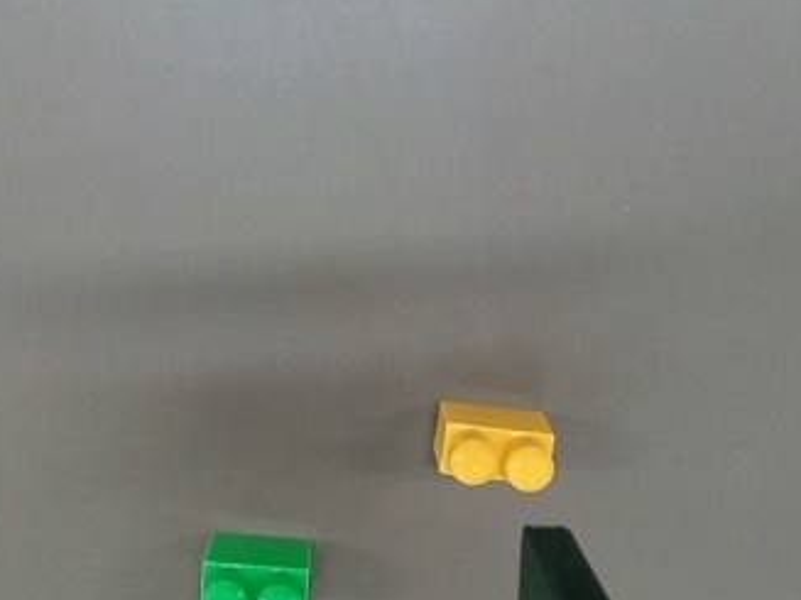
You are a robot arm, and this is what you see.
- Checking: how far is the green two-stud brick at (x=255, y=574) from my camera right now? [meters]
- Approx. 0.550 m
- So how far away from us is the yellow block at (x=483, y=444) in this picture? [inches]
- Approx. 20.7 in
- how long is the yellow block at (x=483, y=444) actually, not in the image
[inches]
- Approx. 2.6 in
